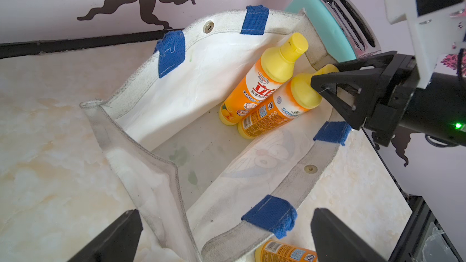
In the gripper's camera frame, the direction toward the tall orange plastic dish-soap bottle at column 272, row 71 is up.
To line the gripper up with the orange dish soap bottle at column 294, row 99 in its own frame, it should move 10.7 cm to the right and 2.1 cm down.
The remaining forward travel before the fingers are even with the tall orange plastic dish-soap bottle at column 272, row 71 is 20.8 cm.
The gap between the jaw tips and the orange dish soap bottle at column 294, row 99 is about 23.0 cm.
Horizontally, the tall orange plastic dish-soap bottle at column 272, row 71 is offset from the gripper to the right.
